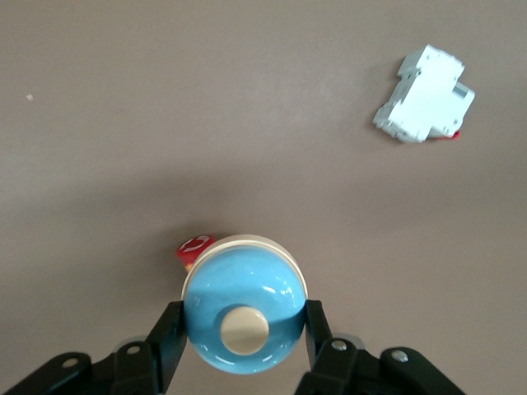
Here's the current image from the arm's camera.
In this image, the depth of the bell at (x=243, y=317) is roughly 12.8 cm.
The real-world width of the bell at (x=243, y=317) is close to 5.4 cm.
